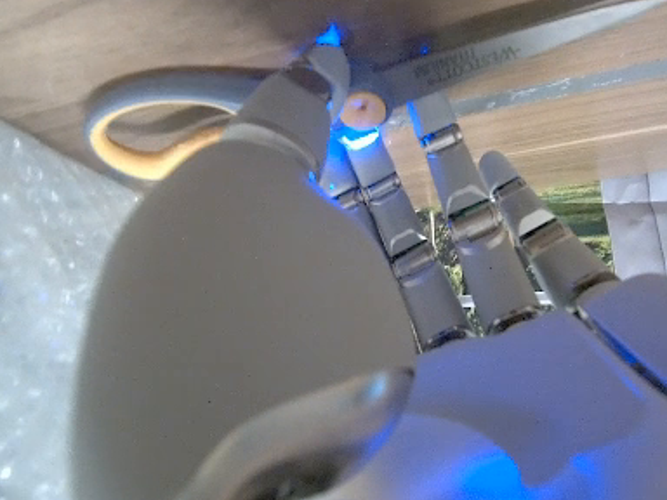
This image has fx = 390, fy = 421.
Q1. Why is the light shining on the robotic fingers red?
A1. The light shining on the robotic fingers is blue, not red.

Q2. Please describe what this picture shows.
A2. A grey robotic hand lit by blue light is reaching toward a pair of scissors with a grey and orange handle on a wooden surface, with translucent wrapping material at the left.

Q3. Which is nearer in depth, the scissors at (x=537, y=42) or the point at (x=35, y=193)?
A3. the scissors at (x=537, y=42)

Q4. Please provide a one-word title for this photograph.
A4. Scissors

